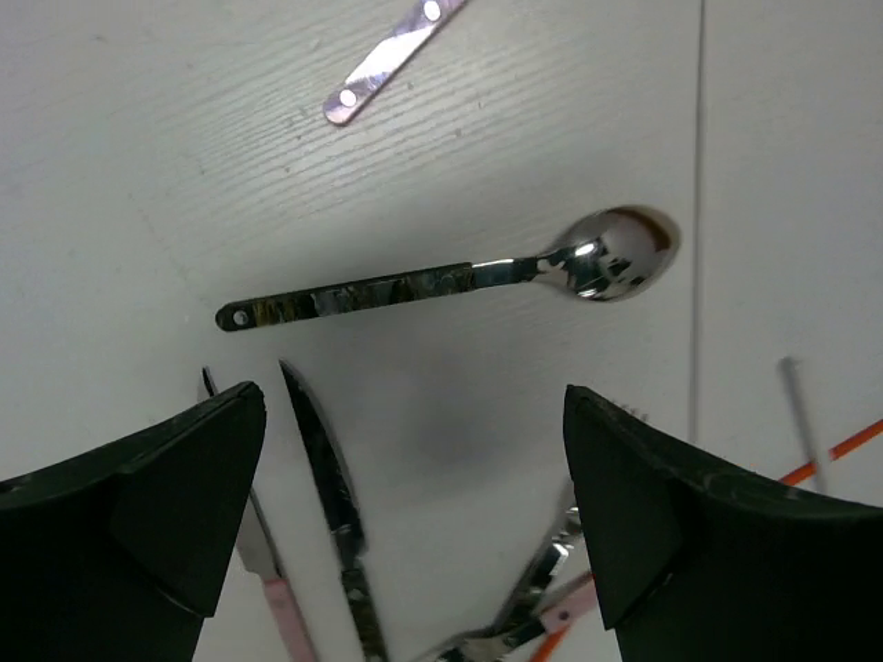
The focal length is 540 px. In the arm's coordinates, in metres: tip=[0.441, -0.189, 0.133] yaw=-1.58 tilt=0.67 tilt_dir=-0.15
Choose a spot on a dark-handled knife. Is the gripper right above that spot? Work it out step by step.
Dark-handled knife: at (326, 462)
Going straight down, the gripper lands at: (393, 318)
Error right in the picture ~ -0.035 m
Error up in the picture ~ -0.074 m
Picture right, in the arm's axes = (cos(yaw), sin(yaw)) = (cos(-1.58), sin(-1.58)) = (-0.009, -1.000)
Picture up, in the arm's axes = (-sin(yaw), cos(yaw)) = (1.000, -0.009)
Move = error right * picture right + error up * picture up = -0.035 * (-0.009, -1.000) + (-0.074) * (1.000, -0.009) = (-0.074, 0.036) m
Target = tip + move = (0.441, -0.189) + (-0.074, 0.036) = (0.367, -0.153) m
Length of the move = sqrt((-0.074)**2 + 0.036**2) = 0.082 m
Lined up (within 0.02 m)? 0.082 >= 0.02, so no
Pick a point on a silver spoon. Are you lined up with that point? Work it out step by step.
Silver spoon: at (614, 251)
Going straight down, the gripper lands at: (393, 318)
Error right in the picture ~ 0.107 m
Error up in the picture ~ 0.032 m
Picture right, in the arm's axes = (cos(yaw), sin(yaw)) = (cos(-1.58), sin(-1.58)) = (-0.009, -1.000)
Picture up, in the arm's axes = (-sin(yaw), cos(yaw)) = (1.000, -0.009)
Move = error right * picture right + error up * picture up = 0.107 * (-0.009, -1.000) + 0.032 * (1.000, -0.009) = (0.031, -0.107) m
Target = tip + move = (0.441, -0.189) + (0.031, -0.107) = (0.472, -0.296) m
Length of the move = sqrt(0.031**2 + (-0.107)**2) = 0.111 m
Lined up (within 0.02 m)? 0.111 >= 0.02, so no
